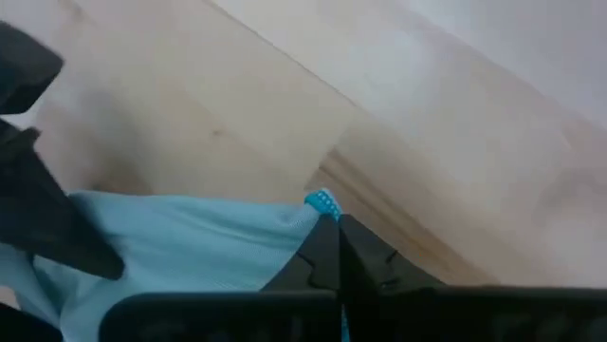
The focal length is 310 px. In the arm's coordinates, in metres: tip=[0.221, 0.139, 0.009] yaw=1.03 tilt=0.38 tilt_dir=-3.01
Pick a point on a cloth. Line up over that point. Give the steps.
Cloth: at (199, 245)
Where the gripper would land: (344, 210)
Offset right in the image ~ -0.068 m
Offset up in the image ~ -0.019 m
Image right, in the arm's axes = (cos(yaw), sin(yaw)) = (cos(1.03), sin(1.03)) = (0.515, 0.857)
Image up, in the arm's axes = (-sin(yaw), cos(yaw)) = (-0.857, 0.515)
Move = offset right * image right + offset up * image up = -0.068 * (0.515, 0.857) + (-0.019) * (-0.857, 0.515) = (-0.019, -0.068) m
Goal = tip + move = (0.221, 0.139) + (-0.019, -0.068) = (0.202, 0.071) m
Length of the move = sqrt((-0.019)**2 + (-0.068)**2) = 0.071 m
Lined up to begin with (within 0.02 m)? 0.071 >= 0.02, so no
